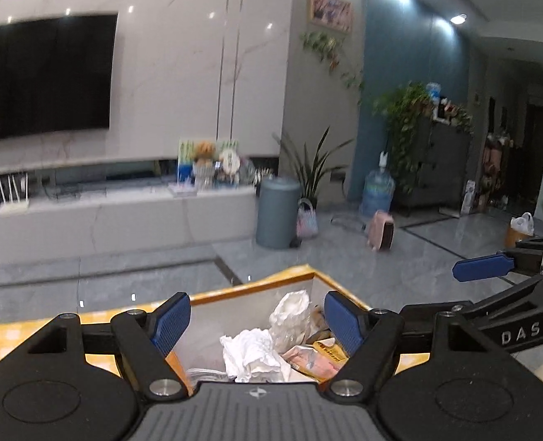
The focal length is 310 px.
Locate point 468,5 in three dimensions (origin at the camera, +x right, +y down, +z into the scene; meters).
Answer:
(2.268, -2.425, 2.296)

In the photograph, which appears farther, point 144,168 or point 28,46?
point 144,168

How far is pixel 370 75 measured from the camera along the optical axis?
2.337m

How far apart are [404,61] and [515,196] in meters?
3.488

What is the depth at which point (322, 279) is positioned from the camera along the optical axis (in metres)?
0.536

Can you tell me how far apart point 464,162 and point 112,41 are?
351.1 cm

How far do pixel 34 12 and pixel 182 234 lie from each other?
167.3cm

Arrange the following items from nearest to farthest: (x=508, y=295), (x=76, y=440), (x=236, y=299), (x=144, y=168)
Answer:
1. (x=76, y=440)
2. (x=508, y=295)
3. (x=236, y=299)
4. (x=144, y=168)

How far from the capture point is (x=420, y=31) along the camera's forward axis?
247.6 centimetres

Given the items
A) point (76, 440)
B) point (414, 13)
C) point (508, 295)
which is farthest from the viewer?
point (414, 13)

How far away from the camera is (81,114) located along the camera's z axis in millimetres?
1371

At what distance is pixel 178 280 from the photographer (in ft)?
4.709

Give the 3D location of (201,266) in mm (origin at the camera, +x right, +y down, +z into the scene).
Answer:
(-370, 240, 1584)

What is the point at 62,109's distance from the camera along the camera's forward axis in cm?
130.2

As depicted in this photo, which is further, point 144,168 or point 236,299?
point 144,168

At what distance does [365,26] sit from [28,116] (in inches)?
100.75

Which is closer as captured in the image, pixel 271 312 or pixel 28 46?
pixel 271 312

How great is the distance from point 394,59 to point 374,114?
60.6 cm

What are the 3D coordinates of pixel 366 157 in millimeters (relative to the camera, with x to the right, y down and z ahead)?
(847, -553, 2610)

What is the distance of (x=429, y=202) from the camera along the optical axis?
2840 millimetres

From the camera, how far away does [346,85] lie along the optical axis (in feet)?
7.406

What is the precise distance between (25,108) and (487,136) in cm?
535.2

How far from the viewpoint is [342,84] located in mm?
2238
